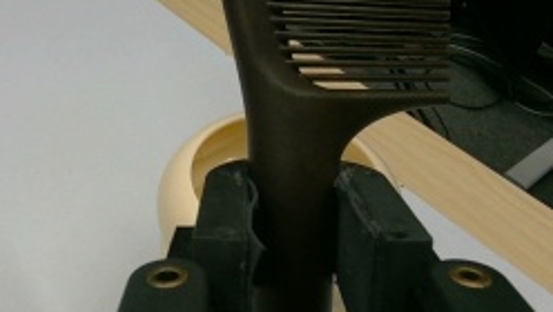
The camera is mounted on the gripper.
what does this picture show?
A robot gripper holding a dark comb in front of a round, cream-coloured container on a pale surface.
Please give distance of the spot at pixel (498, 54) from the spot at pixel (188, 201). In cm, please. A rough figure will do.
174 cm
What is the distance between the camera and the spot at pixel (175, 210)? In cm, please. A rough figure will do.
18 cm
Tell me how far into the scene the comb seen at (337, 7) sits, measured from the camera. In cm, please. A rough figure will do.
9 cm
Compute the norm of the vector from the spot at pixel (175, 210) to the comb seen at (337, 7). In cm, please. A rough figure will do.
11 cm
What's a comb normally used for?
It's used to untangle and tidy hair.
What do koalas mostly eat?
They mostly eat eucalyptus leaves.
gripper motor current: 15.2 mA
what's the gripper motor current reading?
15.2 mA
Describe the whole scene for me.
A dark gripper is holding a dark brown comb by its handle, with the teeth towards the top of the view. Behind it is a round, cream-coloured container on a pale grey surface. A light wood strip runs along the edge, with dark cables on the floor beyond.
